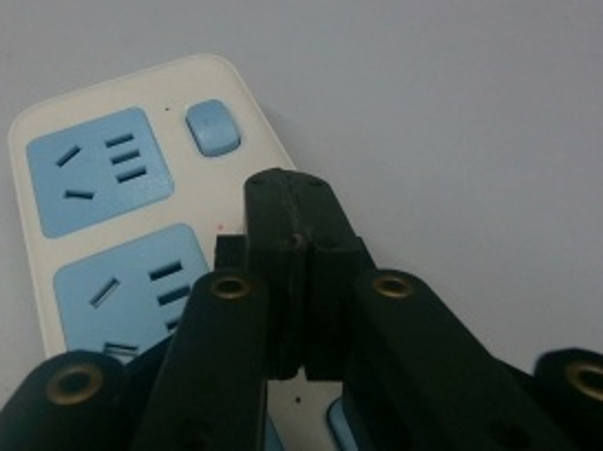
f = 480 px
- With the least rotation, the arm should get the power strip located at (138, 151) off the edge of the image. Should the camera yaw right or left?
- right
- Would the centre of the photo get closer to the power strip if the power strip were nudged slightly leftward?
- no
